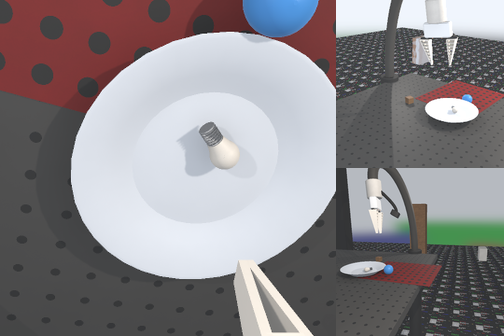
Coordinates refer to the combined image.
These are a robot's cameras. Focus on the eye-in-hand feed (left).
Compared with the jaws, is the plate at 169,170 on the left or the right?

right

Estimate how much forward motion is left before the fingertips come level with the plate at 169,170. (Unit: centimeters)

around 15.6 centimeters

